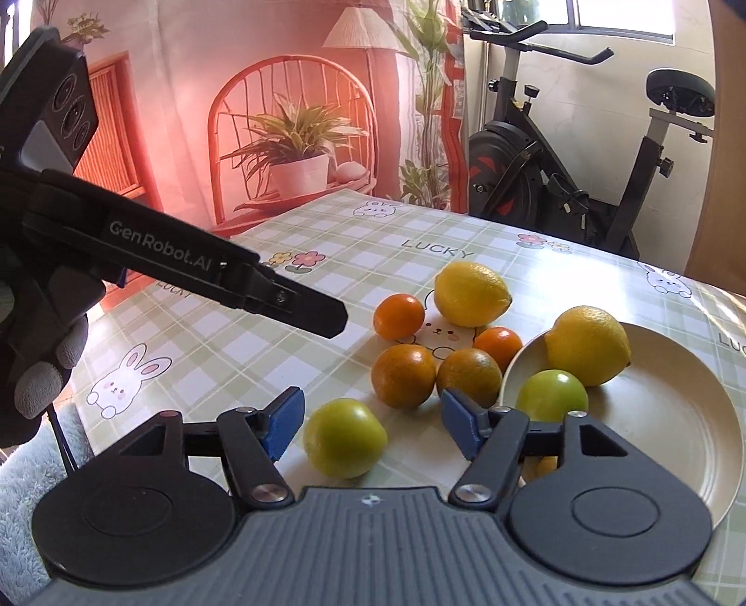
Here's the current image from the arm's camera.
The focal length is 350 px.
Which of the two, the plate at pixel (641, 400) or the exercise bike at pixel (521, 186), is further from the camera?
the exercise bike
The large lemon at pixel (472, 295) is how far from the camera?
26.2 centimeters
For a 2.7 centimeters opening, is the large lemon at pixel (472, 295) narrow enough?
no
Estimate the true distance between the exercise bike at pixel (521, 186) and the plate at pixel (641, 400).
105.7 centimeters
